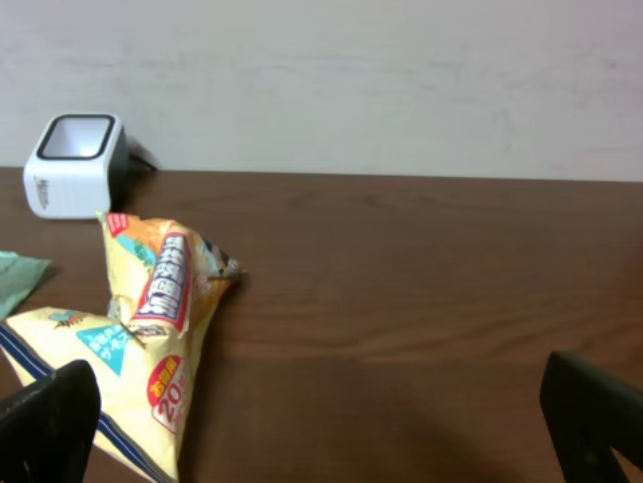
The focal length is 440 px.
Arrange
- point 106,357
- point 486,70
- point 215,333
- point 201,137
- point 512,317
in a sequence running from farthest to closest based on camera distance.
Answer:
point 201,137 > point 486,70 > point 512,317 > point 215,333 > point 106,357

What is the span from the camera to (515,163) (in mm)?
601

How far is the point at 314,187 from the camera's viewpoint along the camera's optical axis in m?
0.564

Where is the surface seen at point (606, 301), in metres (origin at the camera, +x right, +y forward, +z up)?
(0.249, 0.383, -0.052)

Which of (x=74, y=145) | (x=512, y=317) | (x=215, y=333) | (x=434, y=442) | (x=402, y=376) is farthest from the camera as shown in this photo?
(x=74, y=145)

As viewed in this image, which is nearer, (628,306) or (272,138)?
(628,306)

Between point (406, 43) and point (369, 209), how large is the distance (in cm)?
20.5

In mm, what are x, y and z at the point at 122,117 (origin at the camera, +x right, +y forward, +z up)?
(-260, 558, 162)

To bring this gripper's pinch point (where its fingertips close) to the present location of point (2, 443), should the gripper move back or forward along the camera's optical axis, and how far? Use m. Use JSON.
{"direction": "back", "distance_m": 0.030}

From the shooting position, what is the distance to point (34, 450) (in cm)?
7.1

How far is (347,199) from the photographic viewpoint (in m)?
0.537

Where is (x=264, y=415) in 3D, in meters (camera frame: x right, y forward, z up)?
(-0.036, 0.274, -0.110)

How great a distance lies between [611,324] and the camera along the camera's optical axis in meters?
0.359

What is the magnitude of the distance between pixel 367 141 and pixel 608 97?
31.0 cm

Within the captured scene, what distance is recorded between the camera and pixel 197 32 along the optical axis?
1.666 ft

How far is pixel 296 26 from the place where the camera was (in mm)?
507

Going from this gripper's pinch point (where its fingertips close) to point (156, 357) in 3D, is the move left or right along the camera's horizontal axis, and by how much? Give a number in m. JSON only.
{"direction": "left", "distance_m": 0.083}

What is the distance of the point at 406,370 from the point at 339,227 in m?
0.204

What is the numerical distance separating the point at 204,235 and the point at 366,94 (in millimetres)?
271

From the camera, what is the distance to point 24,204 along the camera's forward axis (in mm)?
498

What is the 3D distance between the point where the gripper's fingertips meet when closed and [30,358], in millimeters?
192

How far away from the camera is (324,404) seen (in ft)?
0.927

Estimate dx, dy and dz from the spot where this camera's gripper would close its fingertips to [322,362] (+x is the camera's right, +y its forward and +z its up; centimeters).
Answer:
(0.3, 21.8, -5.3)

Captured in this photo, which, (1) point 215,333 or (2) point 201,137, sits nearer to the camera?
(1) point 215,333

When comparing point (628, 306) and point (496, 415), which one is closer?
point (496, 415)

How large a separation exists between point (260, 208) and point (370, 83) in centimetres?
20.9

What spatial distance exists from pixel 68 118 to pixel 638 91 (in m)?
0.701
